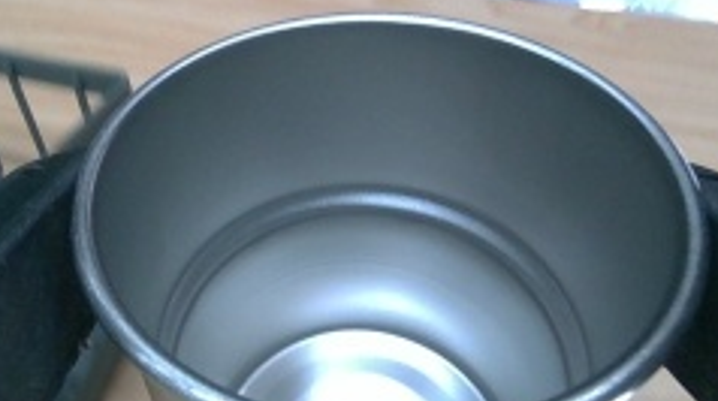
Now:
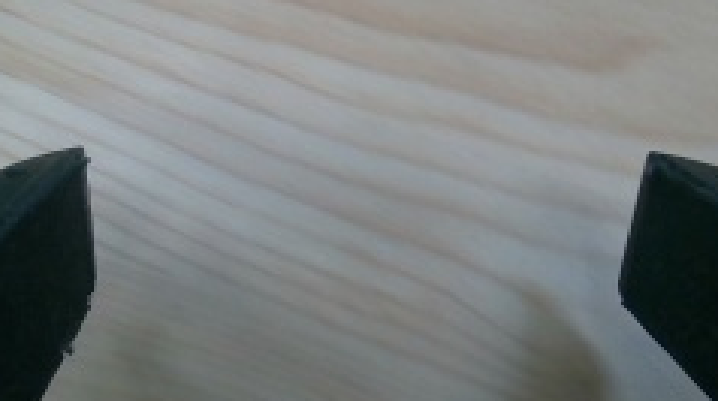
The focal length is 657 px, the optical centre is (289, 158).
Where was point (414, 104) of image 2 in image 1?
out of view
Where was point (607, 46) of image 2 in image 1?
out of view
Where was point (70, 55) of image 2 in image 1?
out of view
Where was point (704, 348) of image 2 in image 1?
on the gripper
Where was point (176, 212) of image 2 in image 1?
out of view
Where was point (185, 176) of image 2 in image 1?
out of view
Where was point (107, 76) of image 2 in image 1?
out of view
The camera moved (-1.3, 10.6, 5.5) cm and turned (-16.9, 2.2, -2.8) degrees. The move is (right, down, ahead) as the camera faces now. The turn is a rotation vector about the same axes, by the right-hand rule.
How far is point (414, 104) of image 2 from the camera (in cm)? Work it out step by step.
Match in image 1: out of view, so can't triangulate
Estimated depth ≈ 13.3 cm
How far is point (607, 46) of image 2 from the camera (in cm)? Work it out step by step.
Match in image 1: out of view, so can't triangulate
Estimated depth ≈ 14.0 cm
